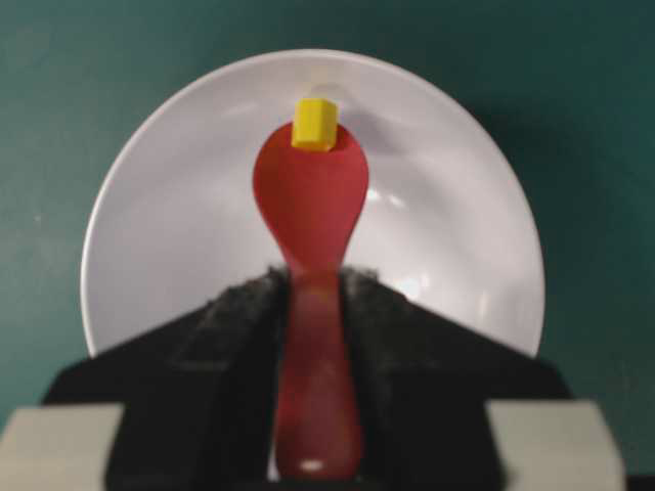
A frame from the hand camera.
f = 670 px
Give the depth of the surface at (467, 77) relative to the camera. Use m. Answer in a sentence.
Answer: From where the picture was taken, the surface at (467, 77) is about 0.266 metres away.
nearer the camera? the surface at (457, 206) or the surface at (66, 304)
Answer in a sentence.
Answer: When the surface at (457, 206) and the surface at (66, 304) are compared by distance to the camera, the closer is the surface at (457, 206).
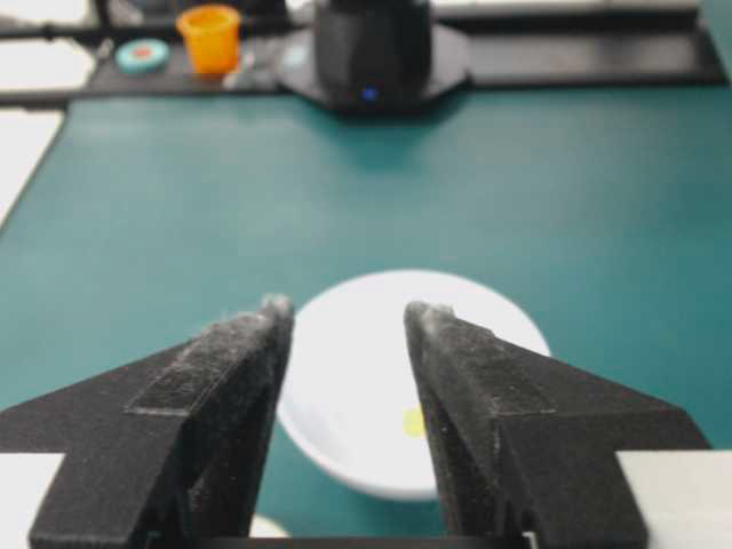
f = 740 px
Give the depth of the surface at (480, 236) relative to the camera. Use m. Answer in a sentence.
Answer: From where the picture was taken, the surface at (480, 236) is about 0.594 metres away.
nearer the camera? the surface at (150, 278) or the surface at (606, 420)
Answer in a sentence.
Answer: When the surface at (150, 278) and the surface at (606, 420) are compared by distance to the camera, the closer is the surface at (606, 420).
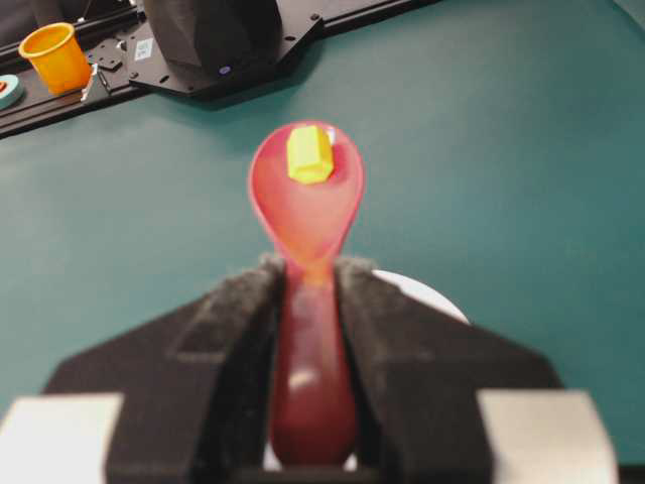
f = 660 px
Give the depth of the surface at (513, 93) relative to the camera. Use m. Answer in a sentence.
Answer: From where the picture was taken, the surface at (513, 93) is about 0.540 metres away.
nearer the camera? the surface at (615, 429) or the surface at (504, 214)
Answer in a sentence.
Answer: When the surface at (615, 429) and the surface at (504, 214) are compared by distance to the camera, the closer is the surface at (615, 429).
